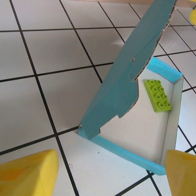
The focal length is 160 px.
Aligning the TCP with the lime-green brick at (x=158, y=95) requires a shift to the right.
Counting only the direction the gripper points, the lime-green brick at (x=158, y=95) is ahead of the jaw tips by 19.7 centimeters.
